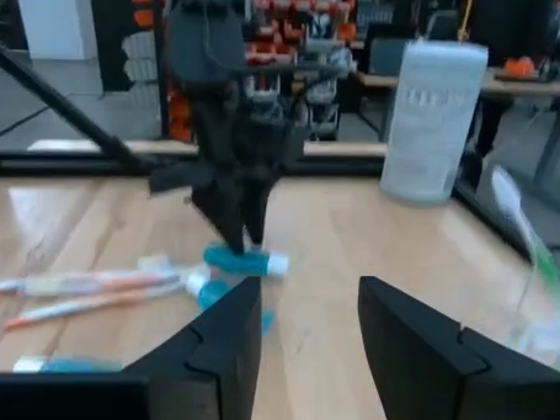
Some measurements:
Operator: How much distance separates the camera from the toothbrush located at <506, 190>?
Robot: roughly 11.7 inches
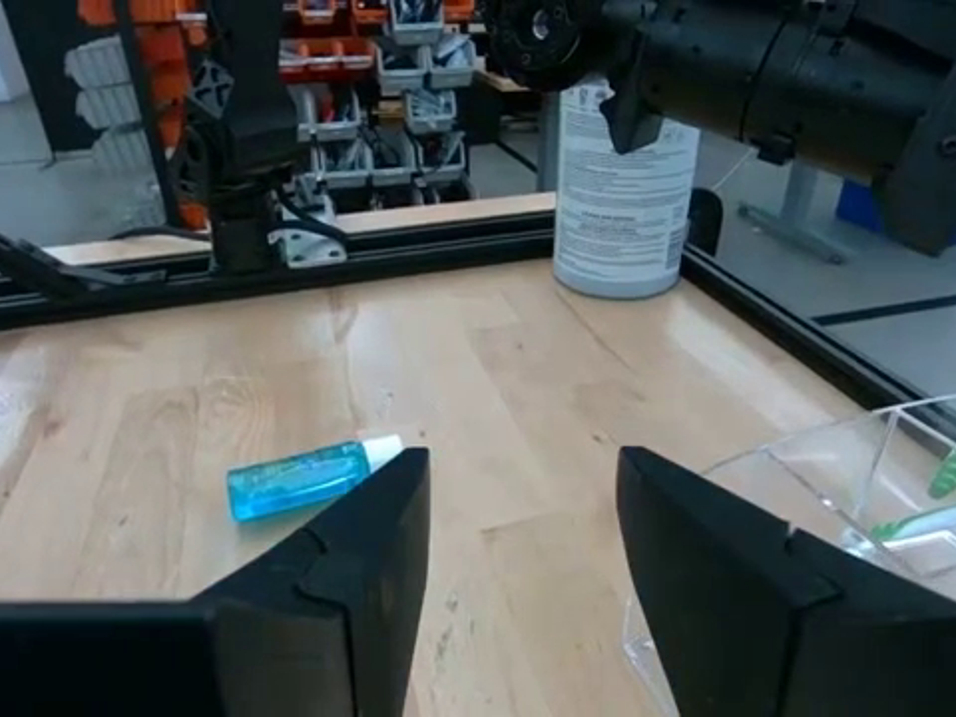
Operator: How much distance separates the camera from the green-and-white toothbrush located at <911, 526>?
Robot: roughly 11.8 inches
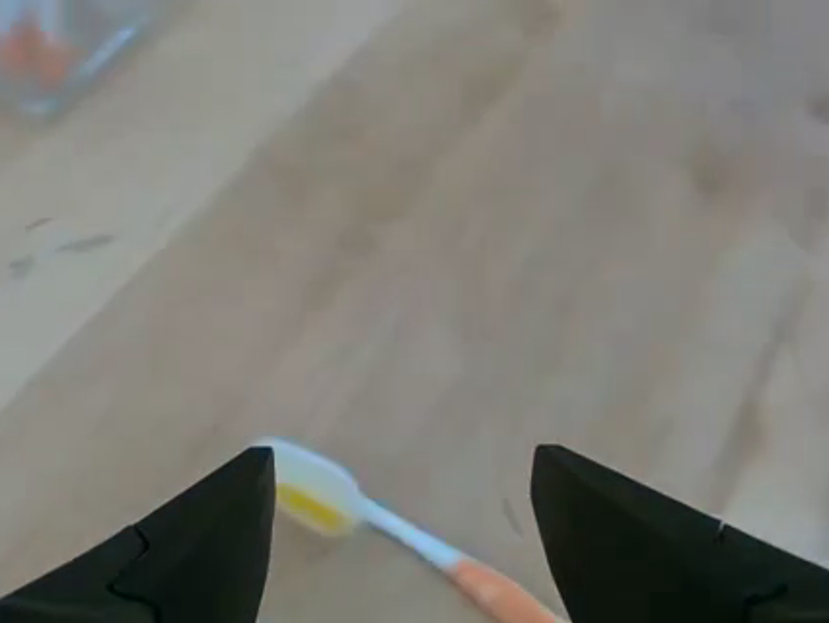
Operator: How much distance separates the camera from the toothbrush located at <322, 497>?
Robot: roughly 7.1 inches
